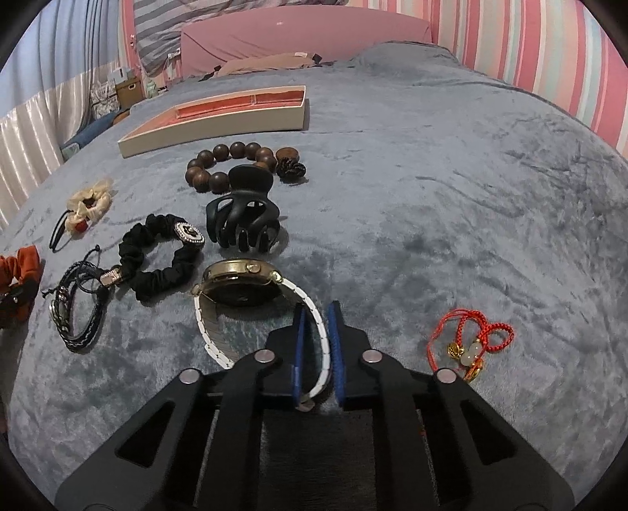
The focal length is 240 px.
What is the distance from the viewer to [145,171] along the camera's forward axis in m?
0.249

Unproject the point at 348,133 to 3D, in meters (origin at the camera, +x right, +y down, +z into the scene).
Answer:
(0.047, -0.160, 0.306)

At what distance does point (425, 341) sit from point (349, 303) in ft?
0.156

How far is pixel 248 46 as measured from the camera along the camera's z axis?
1285 millimetres

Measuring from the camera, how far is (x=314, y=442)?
8.1 cm

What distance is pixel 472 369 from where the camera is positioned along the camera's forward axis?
97 mm

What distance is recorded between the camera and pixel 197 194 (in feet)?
0.654

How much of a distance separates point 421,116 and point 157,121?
549 mm

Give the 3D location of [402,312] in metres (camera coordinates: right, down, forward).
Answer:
(0.049, 0.034, 0.125)

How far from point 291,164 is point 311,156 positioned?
0.187 ft

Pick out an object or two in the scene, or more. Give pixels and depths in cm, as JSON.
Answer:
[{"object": "wristwatch", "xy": [239, 285], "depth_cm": 11.4}]

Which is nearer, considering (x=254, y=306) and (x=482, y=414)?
(x=482, y=414)

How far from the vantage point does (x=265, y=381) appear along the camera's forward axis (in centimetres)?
6.8

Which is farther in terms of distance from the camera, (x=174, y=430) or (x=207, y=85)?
(x=207, y=85)

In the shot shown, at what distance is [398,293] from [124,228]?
0.224 metres

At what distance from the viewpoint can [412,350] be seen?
110 millimetres

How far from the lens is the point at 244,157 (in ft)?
0.833

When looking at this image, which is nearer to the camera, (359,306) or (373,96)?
(359,306)
